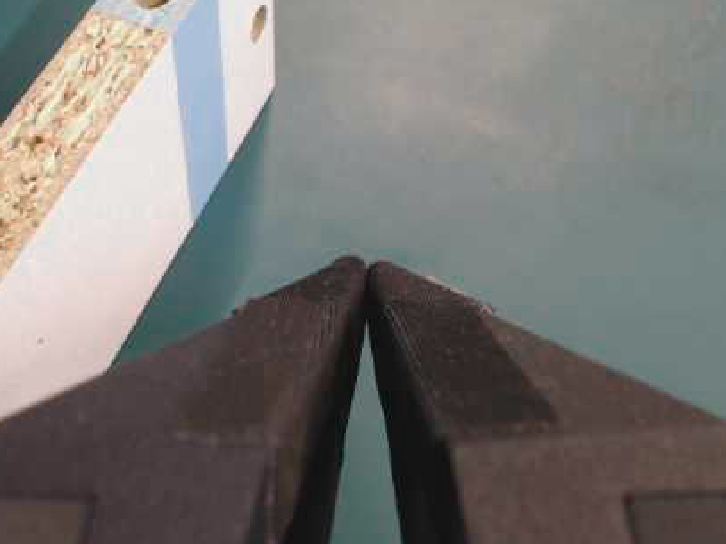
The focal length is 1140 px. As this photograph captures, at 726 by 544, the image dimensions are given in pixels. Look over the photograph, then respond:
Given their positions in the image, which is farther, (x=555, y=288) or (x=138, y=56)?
(x=555, y=288)

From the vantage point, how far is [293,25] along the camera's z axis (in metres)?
0.24

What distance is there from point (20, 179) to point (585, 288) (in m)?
0.10

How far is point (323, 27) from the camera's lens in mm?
240

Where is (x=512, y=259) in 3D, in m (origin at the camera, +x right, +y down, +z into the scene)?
(0.028, -0.002, 0.214)

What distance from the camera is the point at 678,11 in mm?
243

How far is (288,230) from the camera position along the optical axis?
0.712 ft

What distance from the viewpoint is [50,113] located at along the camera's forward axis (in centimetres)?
16.8

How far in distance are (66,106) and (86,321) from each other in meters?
0.04

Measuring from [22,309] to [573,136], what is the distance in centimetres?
11.6

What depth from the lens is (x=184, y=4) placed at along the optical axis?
7.08 inches

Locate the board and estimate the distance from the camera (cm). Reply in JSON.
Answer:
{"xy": [120, 230], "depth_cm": 18.4}

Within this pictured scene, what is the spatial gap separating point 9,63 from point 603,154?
0.12m

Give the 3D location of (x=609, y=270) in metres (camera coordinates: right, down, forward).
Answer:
(0.046, 0.000, 0.212)

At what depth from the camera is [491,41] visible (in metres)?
0.24

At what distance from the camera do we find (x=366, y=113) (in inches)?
9.06

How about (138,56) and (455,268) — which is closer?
(138,56)

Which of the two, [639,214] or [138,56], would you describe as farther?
[639,214]
